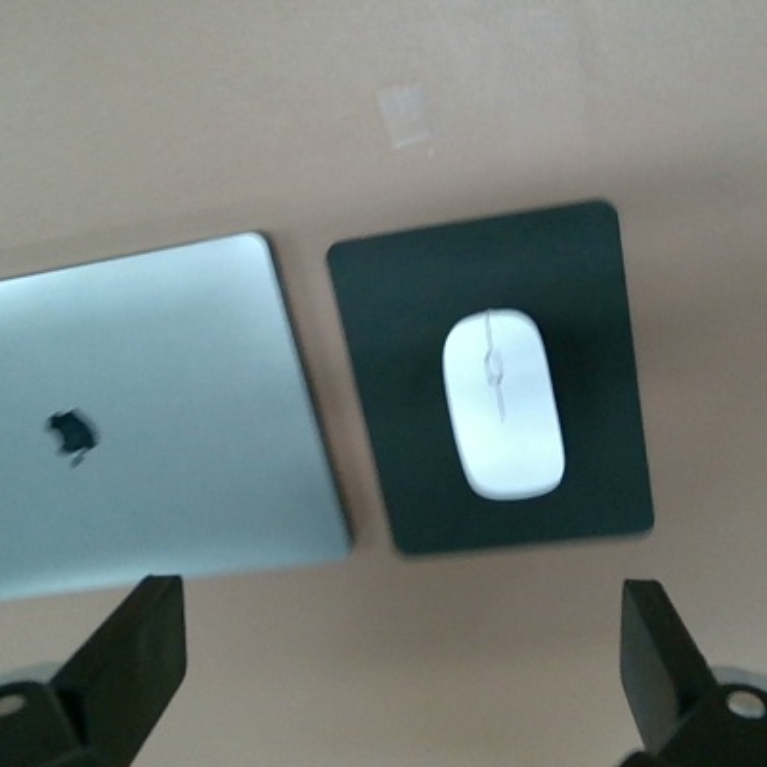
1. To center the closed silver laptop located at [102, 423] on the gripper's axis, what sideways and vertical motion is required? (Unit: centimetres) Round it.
left: 20, down: 3
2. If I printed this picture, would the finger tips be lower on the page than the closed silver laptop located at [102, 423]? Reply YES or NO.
YES
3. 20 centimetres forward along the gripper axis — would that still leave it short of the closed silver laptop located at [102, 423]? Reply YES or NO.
YES
